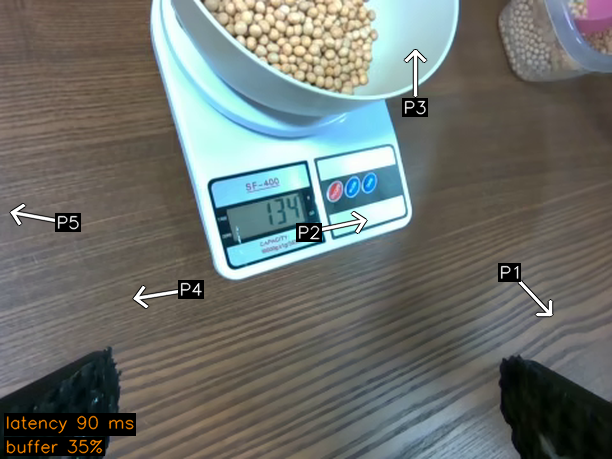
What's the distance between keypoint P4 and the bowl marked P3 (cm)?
22.0
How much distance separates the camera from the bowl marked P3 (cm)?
24.7
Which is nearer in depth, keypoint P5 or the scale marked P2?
keypoint P5
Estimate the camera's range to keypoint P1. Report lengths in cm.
37.4
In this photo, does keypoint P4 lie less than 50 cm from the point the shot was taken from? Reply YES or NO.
YES
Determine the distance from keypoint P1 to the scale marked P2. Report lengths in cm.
22.1
